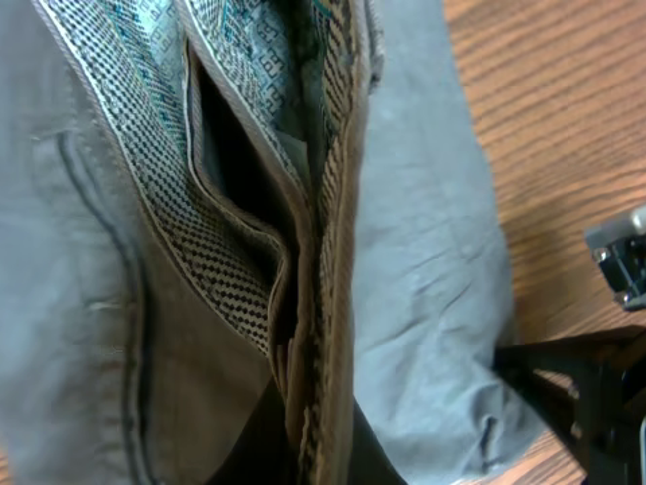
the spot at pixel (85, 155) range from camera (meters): 0.209
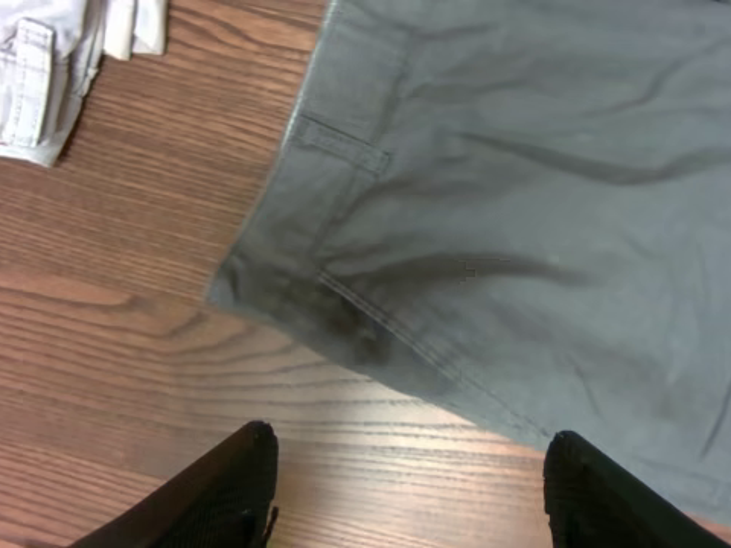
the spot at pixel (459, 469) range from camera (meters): 0.298
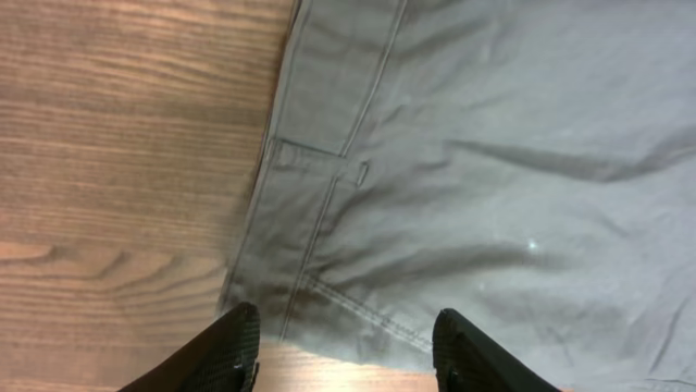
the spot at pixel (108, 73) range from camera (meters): 0.164
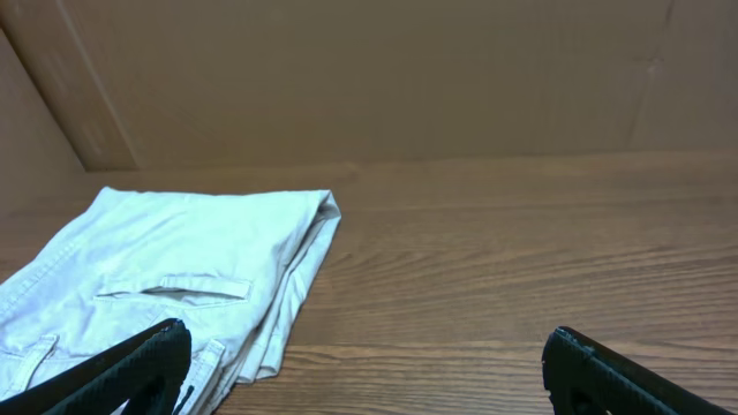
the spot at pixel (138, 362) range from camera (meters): 0.074
